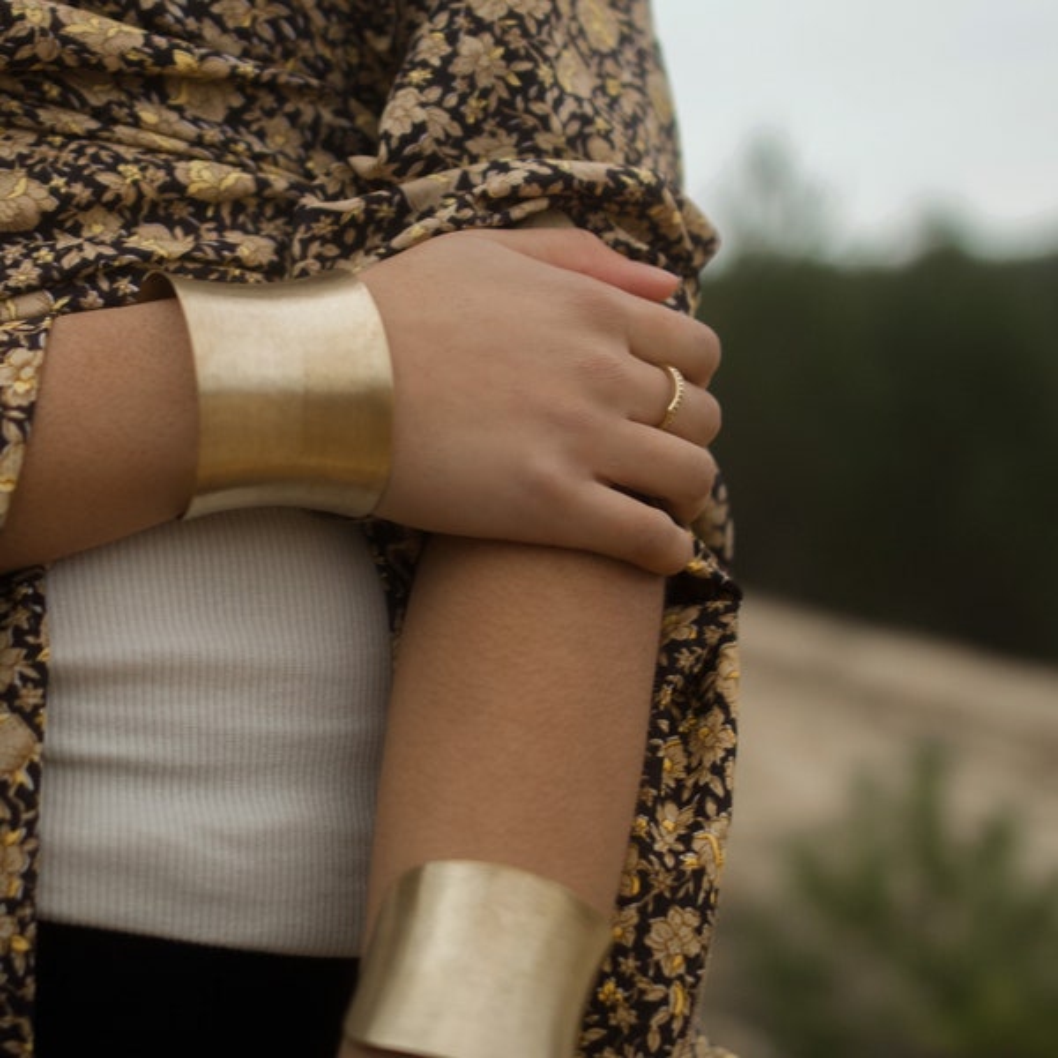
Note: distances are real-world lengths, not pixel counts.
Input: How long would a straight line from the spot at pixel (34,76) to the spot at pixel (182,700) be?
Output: 0.179 m
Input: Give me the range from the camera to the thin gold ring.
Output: 0.691 m
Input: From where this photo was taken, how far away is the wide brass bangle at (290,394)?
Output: 0.641 m
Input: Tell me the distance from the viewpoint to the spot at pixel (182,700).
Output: 0.675 m
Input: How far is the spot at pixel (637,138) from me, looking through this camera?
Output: 0.734 m
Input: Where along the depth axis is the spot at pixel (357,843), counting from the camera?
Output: 0.696 m
